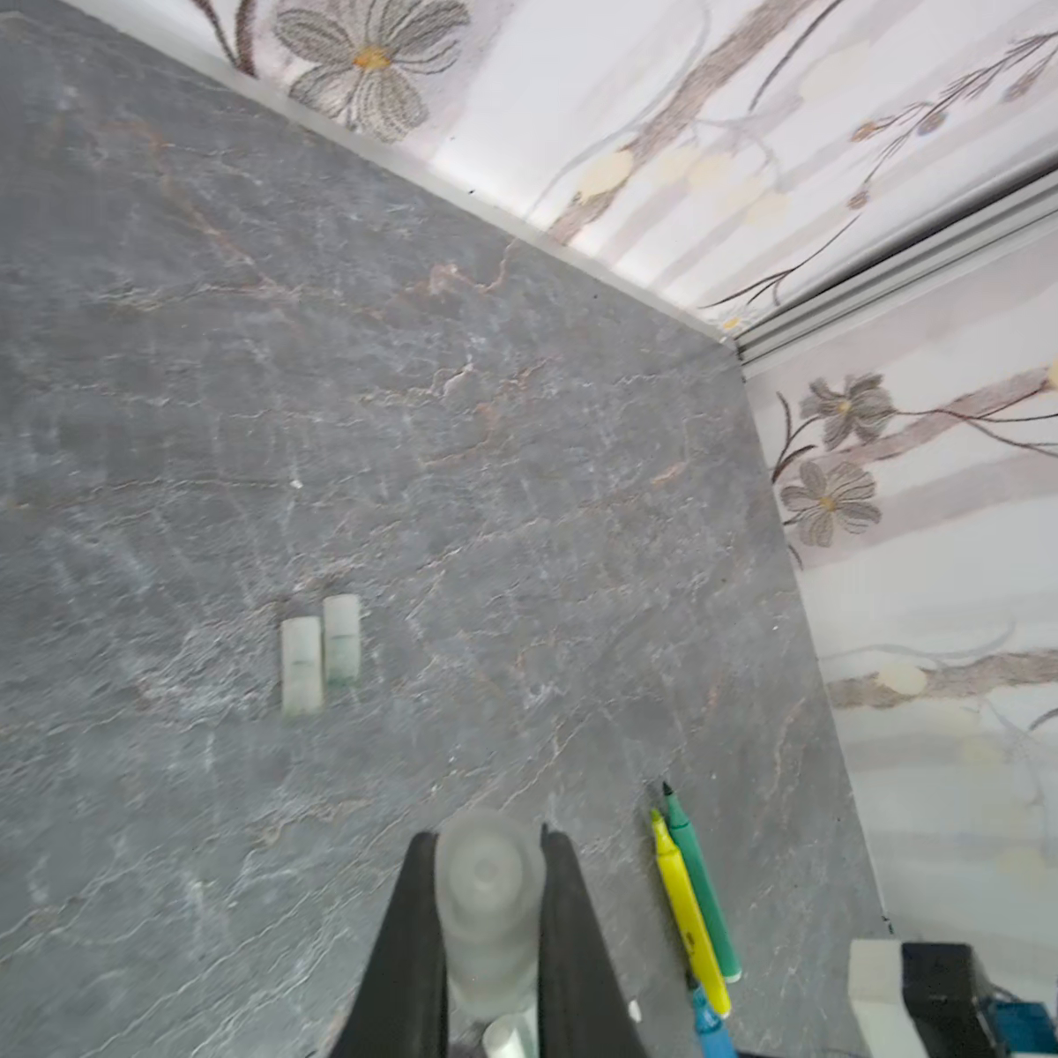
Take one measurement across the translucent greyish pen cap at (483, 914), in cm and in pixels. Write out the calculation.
Physical size ≈ 1.3 cm
Edge pixels: (438, 914), (539, 914)
Size in the image = 539 - 438 = 101 px
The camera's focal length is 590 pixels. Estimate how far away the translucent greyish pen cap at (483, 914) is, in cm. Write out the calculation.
Depth = focal length * physical size / size in the image = 590 * 1.3 / 101 = 7.6 cm
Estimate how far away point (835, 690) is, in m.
0.72
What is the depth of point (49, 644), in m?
0.19
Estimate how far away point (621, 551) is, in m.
0.44
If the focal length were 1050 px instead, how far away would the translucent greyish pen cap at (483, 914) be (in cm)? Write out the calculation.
Depth = focal length * physical size / size in the image = 1050 * 1.3 / 101 = 13.5 cm
